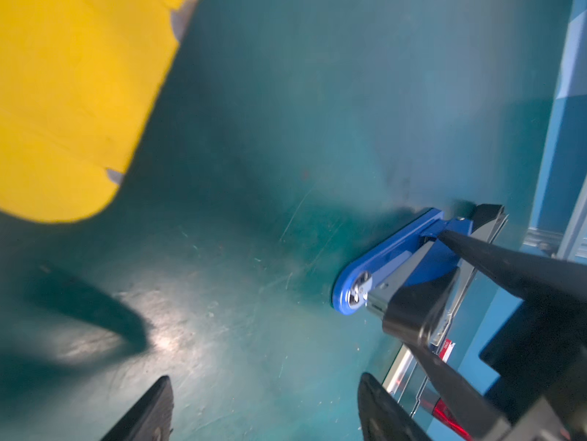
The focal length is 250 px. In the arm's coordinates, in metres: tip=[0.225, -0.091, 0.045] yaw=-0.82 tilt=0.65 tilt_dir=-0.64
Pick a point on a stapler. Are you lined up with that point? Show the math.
Stapler: at (374, 263)
Spot straight below the gripper: (215, 330)
Gap right in the image ~ 0.127 m
Gap up in the image ~ 0.003 m
Image right, in the arm's axes = (cos(yaw), sin(yaw)) = (cos(-0.82), sin(-0.82)) = (0.682, -0.731)
Image up, in the arm's axes = (-sin(yaw), cos(yaw)) = (0.731, 0.682)
Move = gap right * image right + gap up * image up = 0.127 * (0.682, -0.731) + 0.003 * (0.731, 0.682) = (0.089, -0.091) m
Target = tip + move = (0.225, -0.091) + (0.089, -0.091) = (0.314, -0.182) m
Length of the move = sqrt(0.089**2 + (-0.091)**2) = 0.127 m
Lined up (within 0.02 m)? 0.127 >= 0.02, so no
